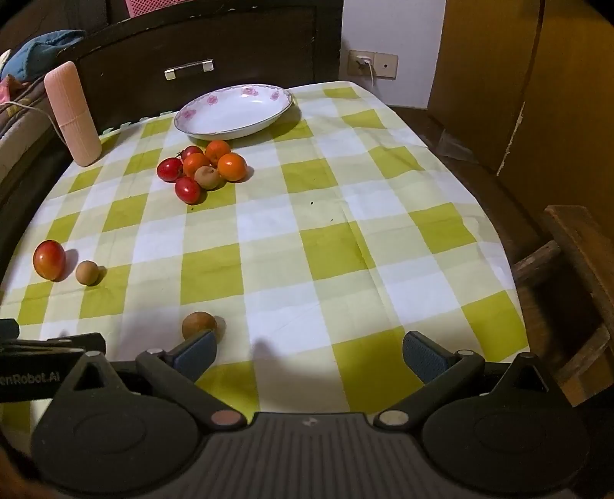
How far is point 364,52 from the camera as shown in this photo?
2.379 ft

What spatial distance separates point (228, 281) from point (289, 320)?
2.47 inches

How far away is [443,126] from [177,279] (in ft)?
3.180

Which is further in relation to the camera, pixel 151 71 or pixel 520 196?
pixel 520 196

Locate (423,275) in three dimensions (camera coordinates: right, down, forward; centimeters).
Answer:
(9.7, 0.7, 23.2)

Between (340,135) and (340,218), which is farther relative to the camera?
(340,135)

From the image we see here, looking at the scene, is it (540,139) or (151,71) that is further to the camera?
(540,139)

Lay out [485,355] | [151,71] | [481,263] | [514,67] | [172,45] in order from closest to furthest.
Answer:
1. [485,355]
2. [481,263]
3. [172,45]
4. [151,71]
5. [514,67]

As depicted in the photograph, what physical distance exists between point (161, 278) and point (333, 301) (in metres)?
0.153

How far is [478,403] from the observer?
0.182 ft

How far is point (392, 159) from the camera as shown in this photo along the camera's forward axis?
1.066ft

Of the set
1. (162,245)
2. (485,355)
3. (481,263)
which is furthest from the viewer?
(162,245)

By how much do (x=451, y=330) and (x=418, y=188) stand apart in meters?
0.166

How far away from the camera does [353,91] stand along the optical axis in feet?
1.491

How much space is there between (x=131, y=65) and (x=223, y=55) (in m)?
0.178

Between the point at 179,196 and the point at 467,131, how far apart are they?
828 mm

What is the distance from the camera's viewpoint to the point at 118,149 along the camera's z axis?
0.380 metres

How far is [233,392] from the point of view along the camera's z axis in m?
0.177

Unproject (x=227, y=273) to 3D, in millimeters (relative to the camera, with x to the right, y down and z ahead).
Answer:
(-70, 6, 237)

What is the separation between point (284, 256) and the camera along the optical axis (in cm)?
24.8

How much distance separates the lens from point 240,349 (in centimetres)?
19.6

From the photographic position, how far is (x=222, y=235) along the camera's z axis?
26.4cm

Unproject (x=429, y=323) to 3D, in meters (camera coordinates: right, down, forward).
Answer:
(0.092, 0.044, 0.205)
